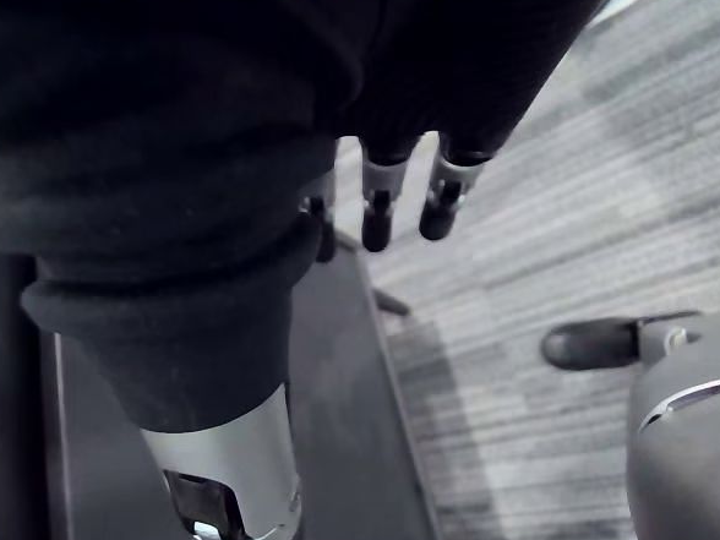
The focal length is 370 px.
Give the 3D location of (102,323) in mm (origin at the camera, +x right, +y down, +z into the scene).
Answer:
(-34, 7, 48)

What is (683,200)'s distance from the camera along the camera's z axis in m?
0.512

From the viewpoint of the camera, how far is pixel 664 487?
0.125m

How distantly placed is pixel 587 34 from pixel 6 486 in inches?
31.59

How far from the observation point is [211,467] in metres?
0.063

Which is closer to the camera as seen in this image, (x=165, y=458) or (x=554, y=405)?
(x=165, y=458)

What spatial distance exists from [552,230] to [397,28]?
60.0 centimetres

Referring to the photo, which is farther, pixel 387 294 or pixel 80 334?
pixel 387 294

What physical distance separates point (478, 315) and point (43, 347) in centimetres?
57.5

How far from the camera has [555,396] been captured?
545mm

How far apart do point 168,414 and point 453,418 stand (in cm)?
62.8

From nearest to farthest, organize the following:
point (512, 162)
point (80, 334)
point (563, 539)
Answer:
point (80, 334) → point (563, 539) → point (512, 162)

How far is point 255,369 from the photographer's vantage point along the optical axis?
0.199 ft

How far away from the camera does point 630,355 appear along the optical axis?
50.8 centimetres

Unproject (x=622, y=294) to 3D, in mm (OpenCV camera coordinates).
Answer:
(363, 35, 527)

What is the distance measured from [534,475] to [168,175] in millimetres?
653

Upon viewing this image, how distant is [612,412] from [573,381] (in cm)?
5.8

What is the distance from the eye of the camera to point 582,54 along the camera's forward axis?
0.600 metres

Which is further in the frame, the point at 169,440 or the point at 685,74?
the point at 685,74

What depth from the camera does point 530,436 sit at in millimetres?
551

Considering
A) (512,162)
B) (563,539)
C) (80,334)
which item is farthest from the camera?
(512,162)

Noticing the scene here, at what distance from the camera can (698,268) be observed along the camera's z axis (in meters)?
0.491

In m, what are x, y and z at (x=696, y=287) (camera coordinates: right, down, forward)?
(0.432, 0.023, 0.490)
